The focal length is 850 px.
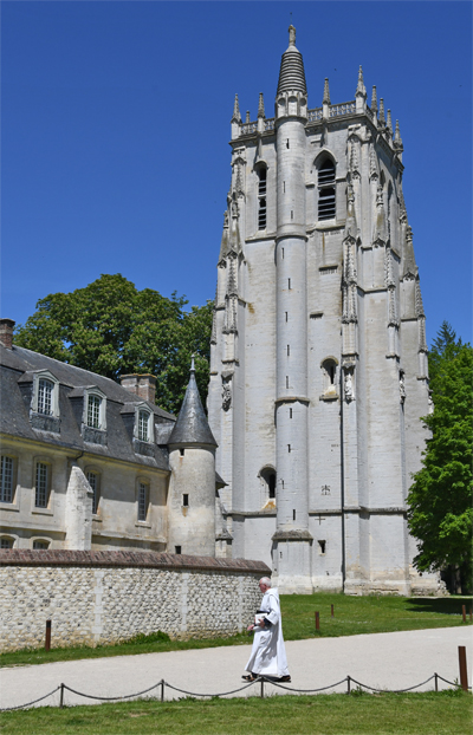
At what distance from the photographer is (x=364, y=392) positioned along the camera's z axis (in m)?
47.2

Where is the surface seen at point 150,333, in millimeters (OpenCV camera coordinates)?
(-5228, -2055, 51844)

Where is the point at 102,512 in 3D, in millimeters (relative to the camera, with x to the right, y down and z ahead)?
(-4908, 5298, 31094)

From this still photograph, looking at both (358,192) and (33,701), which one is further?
(358,192)

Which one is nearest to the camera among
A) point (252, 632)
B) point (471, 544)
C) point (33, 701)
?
point (33, 701)

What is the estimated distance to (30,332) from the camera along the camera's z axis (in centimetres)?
5169

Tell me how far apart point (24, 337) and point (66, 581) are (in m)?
33.9

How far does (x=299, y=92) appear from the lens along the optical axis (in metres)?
51.2

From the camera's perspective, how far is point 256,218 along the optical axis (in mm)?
51719

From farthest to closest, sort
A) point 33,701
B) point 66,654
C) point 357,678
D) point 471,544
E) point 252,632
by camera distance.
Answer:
1. point 471,544
2. point 252,632
3. point 66,654
4. point 357,678
5. point 33,701

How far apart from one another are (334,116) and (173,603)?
36.9 meters

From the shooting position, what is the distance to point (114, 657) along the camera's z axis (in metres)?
17.1

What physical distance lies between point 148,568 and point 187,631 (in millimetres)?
2123

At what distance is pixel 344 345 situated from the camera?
45875 mm

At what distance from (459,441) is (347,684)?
22993 mm

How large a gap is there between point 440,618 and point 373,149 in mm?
29424

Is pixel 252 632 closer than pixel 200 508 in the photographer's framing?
Yes

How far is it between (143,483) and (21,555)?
15058 mm

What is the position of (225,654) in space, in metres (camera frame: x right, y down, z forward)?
(-0.24, 6.02, 17.84)

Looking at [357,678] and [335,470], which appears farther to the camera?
[335,470]

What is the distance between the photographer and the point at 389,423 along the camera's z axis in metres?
46.3

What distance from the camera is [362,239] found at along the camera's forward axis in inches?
1918

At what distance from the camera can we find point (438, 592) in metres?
45.0
